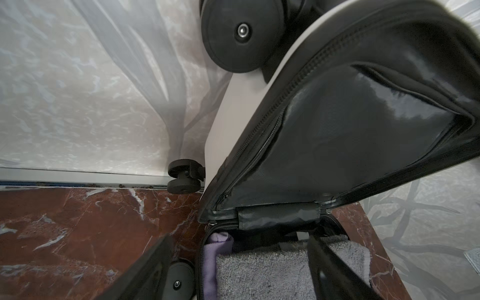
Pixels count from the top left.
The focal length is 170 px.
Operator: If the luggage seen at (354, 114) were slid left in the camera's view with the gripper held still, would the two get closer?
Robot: Yes.
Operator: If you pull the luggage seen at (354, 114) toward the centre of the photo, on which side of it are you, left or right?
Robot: Left.
